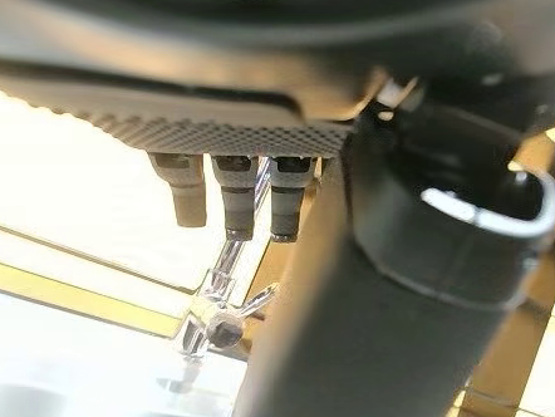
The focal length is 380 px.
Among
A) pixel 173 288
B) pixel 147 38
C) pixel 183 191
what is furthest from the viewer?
pixel 173 288

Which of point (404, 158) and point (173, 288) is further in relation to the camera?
point (173, 288)

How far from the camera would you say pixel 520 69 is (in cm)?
5.4

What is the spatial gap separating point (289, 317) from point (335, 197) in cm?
2.3

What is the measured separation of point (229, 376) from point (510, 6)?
1.535ft

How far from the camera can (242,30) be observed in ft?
0.16

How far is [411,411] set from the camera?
6.5 cm

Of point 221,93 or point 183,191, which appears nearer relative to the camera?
point 221,93

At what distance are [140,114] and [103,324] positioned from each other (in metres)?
0.43

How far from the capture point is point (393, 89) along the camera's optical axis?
5.8 cm

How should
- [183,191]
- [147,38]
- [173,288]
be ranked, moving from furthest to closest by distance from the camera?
1. [173,288]
2. [183,191]
3. [147,38]

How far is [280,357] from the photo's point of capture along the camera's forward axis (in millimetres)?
69

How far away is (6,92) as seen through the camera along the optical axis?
0.06 metres

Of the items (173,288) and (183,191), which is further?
(173,288)

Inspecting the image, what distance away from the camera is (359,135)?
0.07m

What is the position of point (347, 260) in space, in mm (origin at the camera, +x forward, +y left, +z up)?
(61, -11, -9)

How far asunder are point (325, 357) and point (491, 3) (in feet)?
0.18

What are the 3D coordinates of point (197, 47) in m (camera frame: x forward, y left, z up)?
(0.052, 0.010, 0.020)

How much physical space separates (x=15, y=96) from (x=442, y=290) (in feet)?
0.23

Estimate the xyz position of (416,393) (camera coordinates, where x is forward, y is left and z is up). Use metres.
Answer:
(0.063, -0.024, -0.032)

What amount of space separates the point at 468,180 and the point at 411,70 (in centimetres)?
1.9

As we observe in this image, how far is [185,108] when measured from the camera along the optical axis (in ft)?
0.21

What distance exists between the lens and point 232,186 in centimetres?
14.4
